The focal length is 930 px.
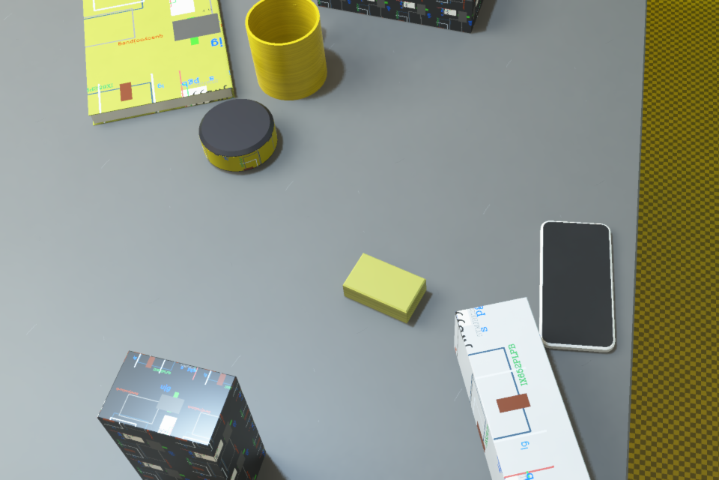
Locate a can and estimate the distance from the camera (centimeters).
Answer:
(238, 135), 102.6 centimeters

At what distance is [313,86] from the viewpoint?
1.094m

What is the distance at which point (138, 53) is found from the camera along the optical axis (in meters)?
1.135

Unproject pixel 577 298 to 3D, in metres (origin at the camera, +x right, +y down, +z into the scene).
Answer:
(0.214, 0.058, 0.911)

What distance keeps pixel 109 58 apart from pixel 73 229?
242mm

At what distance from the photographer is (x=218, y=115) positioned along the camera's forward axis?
3.429 feet

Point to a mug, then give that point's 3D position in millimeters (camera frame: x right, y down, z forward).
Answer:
[290, 60], at (-77, -202, 1045)

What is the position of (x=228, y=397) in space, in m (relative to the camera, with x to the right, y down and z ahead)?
(-0.101, 0.121, 0.714)

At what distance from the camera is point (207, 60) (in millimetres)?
1120

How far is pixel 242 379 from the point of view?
89.6 cm

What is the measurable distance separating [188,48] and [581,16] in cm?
48.5

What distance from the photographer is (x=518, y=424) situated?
778 mm

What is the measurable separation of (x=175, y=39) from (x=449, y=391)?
0.567m

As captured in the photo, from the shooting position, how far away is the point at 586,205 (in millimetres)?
984

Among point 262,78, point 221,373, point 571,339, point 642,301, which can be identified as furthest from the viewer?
point 642,301

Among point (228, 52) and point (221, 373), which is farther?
point (228, 52)

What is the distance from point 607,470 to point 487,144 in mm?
388

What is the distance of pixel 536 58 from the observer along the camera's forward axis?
43.71 inches

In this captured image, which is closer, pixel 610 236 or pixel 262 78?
pixel 610 236
